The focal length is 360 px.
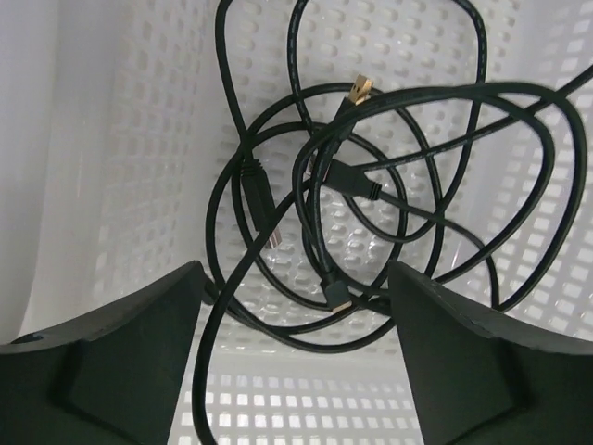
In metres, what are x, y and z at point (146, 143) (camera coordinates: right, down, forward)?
(-0.064, -0.036, 0.153)

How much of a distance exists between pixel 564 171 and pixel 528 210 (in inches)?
1.32

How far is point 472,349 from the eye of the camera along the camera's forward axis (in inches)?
3.13

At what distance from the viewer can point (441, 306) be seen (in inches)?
3.80

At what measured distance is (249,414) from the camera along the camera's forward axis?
8.47 inches

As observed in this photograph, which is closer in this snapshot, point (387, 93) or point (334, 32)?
point (387, 93)

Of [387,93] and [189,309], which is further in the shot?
[387,93]

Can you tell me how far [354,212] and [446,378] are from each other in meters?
0.142

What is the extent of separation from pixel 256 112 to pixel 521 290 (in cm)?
18.9

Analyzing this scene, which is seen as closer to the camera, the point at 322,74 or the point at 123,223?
the point at 123,223

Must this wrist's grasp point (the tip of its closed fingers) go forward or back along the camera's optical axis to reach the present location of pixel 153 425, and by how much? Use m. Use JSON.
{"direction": "back", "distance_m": 0.048}

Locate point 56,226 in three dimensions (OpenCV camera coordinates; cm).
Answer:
(-7.0, 0.0, 10.4)

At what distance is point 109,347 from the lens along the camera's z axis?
7.9 cm

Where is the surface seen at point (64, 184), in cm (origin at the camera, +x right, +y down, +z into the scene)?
(-6.6, -1.2, 10.2)

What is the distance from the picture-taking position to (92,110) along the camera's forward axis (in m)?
0.107

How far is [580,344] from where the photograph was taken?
68 mm

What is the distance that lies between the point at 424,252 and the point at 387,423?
0.114 meters

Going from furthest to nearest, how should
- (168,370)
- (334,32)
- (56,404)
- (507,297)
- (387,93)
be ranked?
(507,297) > (334,32) > (387,93) > (168,370) > (56,404)

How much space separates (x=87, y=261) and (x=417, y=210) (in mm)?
180

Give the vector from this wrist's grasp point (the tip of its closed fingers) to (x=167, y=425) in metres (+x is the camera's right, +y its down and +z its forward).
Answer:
(-0.039, 0.044, -0.037)

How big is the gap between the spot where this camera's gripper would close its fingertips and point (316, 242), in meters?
0.053

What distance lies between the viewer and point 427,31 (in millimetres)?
215

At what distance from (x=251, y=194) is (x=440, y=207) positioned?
0.398ft

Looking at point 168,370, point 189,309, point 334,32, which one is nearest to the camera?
point 168,370

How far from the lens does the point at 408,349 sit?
126 mm

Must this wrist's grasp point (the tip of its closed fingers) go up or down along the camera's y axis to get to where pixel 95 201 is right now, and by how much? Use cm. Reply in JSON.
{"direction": "up", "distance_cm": 2.6}

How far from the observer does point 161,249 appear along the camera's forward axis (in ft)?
0.643
